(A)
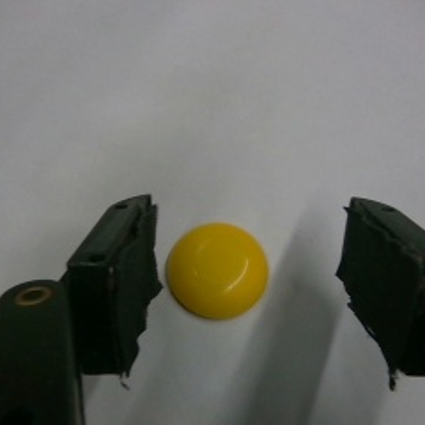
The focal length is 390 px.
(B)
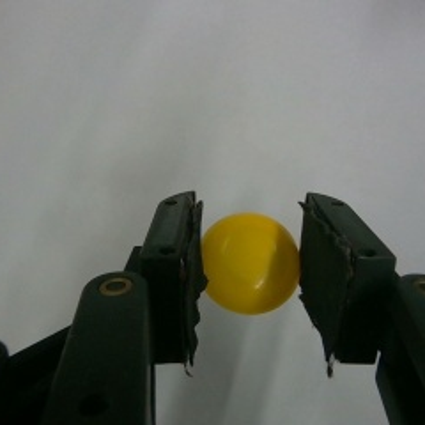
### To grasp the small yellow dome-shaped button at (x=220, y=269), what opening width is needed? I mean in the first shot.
2.8 cm

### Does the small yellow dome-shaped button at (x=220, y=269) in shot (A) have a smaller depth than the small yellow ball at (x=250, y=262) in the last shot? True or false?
false

